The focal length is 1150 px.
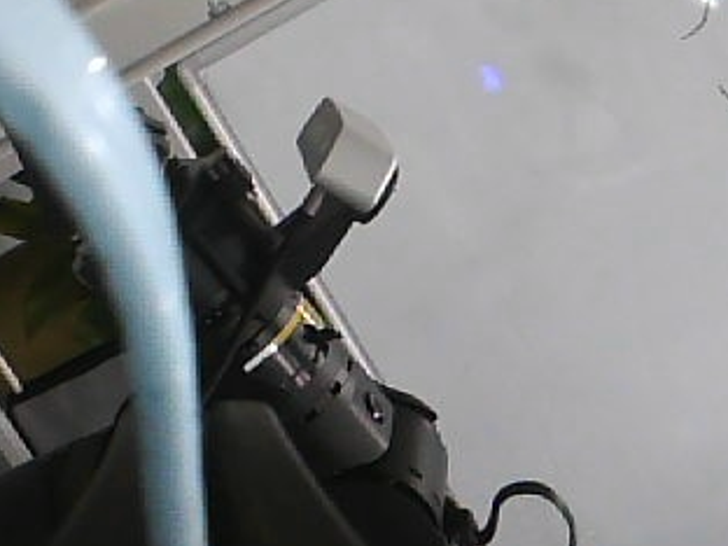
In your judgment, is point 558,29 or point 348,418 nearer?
point 348,418

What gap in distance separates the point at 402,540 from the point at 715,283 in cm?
83.6

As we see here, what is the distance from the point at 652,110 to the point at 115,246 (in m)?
1.137

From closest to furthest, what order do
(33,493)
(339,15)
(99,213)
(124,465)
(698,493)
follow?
(99,213) < (124,465) < (33,493) < (339,15) < (698,493)

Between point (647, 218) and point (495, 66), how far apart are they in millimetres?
217

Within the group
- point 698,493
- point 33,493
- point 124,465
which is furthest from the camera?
point 698,493

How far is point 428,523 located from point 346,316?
77.2 cm

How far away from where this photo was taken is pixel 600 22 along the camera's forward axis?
44.59 inches

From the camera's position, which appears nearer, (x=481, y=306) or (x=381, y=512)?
(x=381, y=512)

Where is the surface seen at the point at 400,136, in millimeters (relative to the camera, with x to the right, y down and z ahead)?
(37, -139, 1173)

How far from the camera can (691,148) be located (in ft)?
3.857

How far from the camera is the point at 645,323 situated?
1.238 meters

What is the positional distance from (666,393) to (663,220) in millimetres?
189

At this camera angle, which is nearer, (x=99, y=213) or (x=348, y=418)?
(x=99, y=213)

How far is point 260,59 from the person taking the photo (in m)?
1.147

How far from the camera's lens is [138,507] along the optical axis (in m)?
0.091

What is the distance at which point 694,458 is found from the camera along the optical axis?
4.237ft

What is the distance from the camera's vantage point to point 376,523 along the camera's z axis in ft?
1.516

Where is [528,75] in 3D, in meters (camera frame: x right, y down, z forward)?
(0.160, -0.194, 1.150)

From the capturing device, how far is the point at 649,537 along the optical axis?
4.343ft

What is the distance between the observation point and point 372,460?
47.5 cm

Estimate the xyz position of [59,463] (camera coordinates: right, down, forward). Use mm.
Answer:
(-122, 77, 457)

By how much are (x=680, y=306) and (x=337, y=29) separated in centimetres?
44.9
